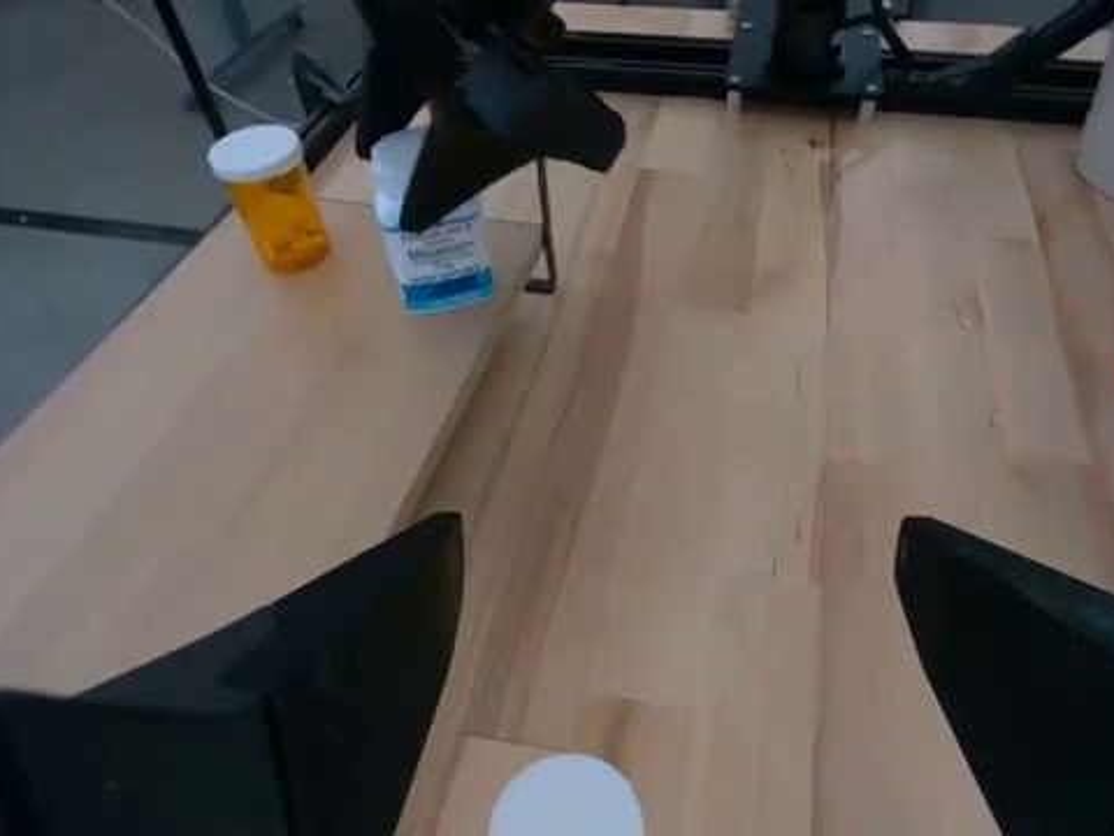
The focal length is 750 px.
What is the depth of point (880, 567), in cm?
34.4
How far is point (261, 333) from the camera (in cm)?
38.7
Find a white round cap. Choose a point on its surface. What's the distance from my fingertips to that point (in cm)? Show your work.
Where the fingertips would meet: pixel (696, 556), depth ≈ 11.0 cm
White round cap: pixel (258, 152), depth ≈ 37.3 cm
Ahead = object depth - fingertip depth = 37.3 - 11.0 = 26.3 cm
Right of the fingertips ≈ -19.4 cm
Down from the fingertips ≈ -15.5 cm
Straight-line distance = sqrt(ahead^2 + right^2 + down^2) = sqrt(26.3^2 + (-19.4)^2 + (-15.5)^2) = 36.2 cm
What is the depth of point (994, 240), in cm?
50.2
